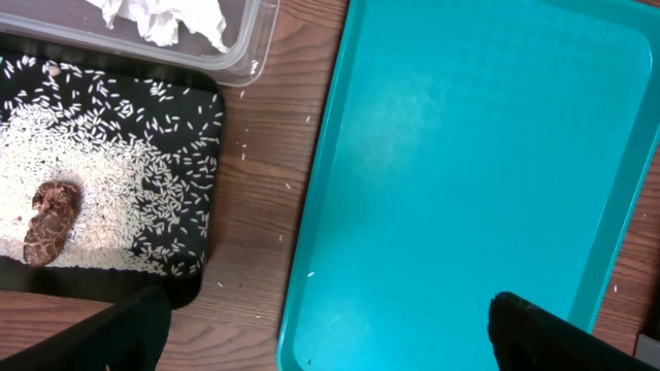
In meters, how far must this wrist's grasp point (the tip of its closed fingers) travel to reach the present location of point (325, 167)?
0.207

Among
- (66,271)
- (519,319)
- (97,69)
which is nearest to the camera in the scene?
(519,319)

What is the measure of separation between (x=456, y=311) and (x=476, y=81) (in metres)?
0.219

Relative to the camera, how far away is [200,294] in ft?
1.008

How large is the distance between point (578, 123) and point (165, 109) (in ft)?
1.207

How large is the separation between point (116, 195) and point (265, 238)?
0.132 m

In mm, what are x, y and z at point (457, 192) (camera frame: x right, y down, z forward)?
(117, 5, 309)

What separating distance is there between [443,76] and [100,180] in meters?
0.308

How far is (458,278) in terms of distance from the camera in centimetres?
32.3

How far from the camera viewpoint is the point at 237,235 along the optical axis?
0.301 meters

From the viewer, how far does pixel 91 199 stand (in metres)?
0.282

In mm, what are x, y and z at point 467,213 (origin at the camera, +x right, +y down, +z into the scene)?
(128, 25, 313)

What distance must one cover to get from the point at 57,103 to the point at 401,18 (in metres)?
0.292

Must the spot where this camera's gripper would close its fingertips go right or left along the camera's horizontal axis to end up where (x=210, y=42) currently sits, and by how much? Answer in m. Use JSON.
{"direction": "left", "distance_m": 0.087}

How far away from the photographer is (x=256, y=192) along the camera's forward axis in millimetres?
296

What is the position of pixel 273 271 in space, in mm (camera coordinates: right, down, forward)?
(-53, 78, 309)

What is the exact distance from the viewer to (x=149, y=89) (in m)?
0.273

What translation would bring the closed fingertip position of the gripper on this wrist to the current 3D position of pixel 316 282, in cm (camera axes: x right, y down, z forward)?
(-1.3, 5.6, 21.7)

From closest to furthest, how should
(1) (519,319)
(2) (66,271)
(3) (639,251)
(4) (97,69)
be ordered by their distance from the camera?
1. (1) (519,319)
2. (4) (97,69)
3. (2) (66,271)
4. (3) (639,251)

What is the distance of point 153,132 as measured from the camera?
27.9 centimetres

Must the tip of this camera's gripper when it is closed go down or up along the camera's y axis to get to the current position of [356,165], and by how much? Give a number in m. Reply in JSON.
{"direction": "up", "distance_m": 0.053}

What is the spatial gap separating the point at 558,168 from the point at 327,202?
0.722ft

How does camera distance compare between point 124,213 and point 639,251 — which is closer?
point 124,213

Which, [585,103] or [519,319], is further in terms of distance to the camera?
[585,103]

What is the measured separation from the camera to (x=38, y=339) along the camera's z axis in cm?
30.0

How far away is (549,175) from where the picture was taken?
31.4 cm
